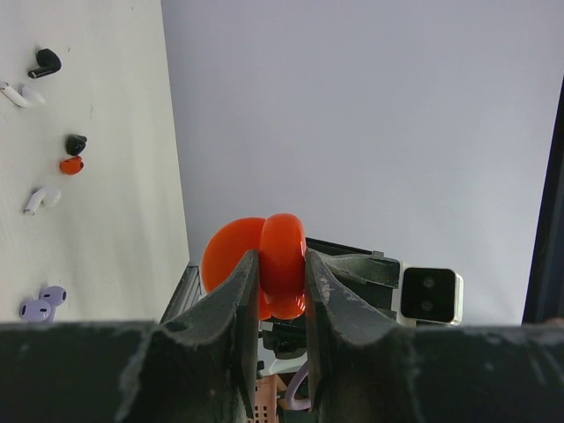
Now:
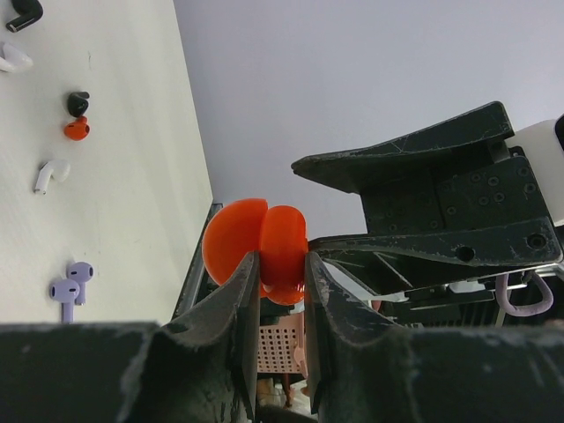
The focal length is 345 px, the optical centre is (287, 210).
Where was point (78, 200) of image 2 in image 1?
[62, 229]
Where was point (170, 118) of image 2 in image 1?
[156, 173]
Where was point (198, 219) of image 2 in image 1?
[173, 274]
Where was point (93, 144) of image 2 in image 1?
[84, 181]
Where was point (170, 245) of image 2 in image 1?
[142, 293]
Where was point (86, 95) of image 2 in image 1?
[84, 139]
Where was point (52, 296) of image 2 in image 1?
[21, 315]
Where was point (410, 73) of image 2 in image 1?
[378, 149]
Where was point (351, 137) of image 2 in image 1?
[325, 203]
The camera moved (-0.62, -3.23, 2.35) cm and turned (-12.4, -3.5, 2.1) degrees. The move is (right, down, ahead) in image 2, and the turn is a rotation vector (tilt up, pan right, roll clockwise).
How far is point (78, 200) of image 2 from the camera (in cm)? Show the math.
Match in image 1: (62, 229)
Lens distortion: small
Corrected for the turn = (62, 229) rotated by (12.4, 3.5, -2.1) degrees = (89, 162)
Parallax in y = 162 - 200 = -38 px
Pixels from centre = 162 - 210 = -48 px
Depth = (focal length * move down - pixels from centre * move ahead) / parallax = (345 * (-3.23) - (-48) * 2.35) / (-38) = (-1114.35 - (-112.8)) / (-38) = -1001.55 / (-38) = 26.4 cm
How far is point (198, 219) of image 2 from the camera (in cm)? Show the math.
Match in image 1: (173, 274)
Lens distortion: small
Corrected for the turn = (173, 274) rotated by (12.4, 3.5, -2.1) degrees = (199, 202)
Parallax in y = 202 - 219 = -17 px
Pixels from centre = 202 - 210 = -8 px
Depth = (focal length * move down - pixels from centre * move ahead) / parallax = (345 * (-3.23) - (-8) * 2.35) / (-17) = (-1114.35 - (-18.8)) / (-17) = -1095.55 / (-17) = 64.4 cm
